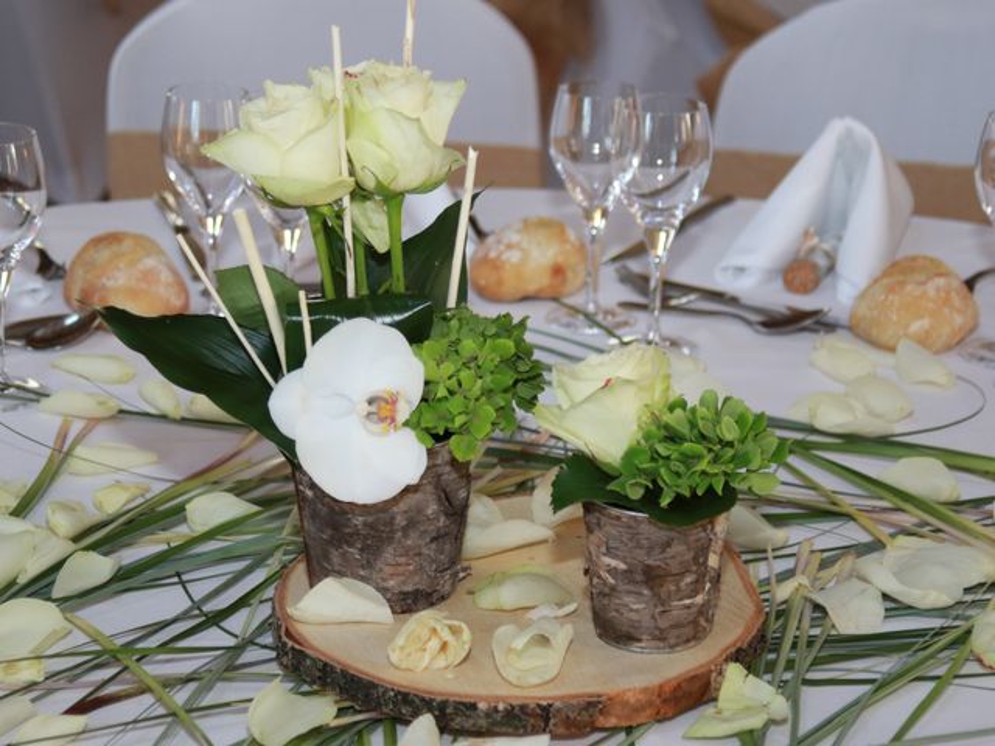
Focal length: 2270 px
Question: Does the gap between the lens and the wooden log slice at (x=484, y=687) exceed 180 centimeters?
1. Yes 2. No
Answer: 2.

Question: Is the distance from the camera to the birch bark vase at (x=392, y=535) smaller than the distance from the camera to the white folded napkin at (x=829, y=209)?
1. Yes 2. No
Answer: 1.

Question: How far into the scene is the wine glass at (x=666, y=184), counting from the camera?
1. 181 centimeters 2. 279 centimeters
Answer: 1.

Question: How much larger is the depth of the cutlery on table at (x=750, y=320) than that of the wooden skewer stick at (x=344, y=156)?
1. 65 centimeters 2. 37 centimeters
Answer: 1.

